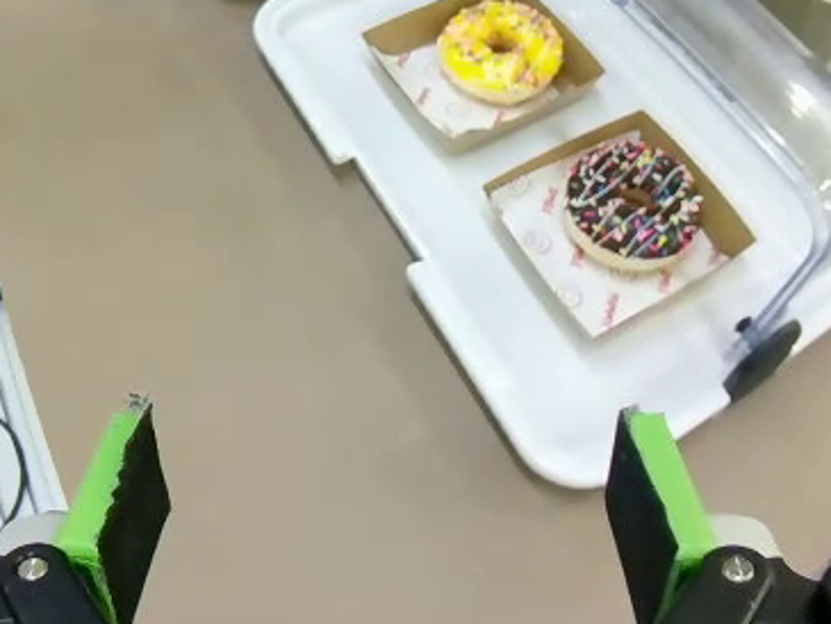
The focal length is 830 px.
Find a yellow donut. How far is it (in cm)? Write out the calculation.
Location: (499, 44)
Edge pixels: (447, 24), (553, 77)
Span in the image = √((553 − 447)² + (77 − 24)²) = 119 px
True span ≈ 9.3 cm
Distance from the camera = focal length × true span / span in the image = 830 × 9.3 / 119 = 64.9 cm
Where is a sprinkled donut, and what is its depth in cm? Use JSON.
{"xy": [636, 199], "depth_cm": 52.7}
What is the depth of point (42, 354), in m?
0.533
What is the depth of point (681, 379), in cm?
47.5
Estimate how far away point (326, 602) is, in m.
0.432
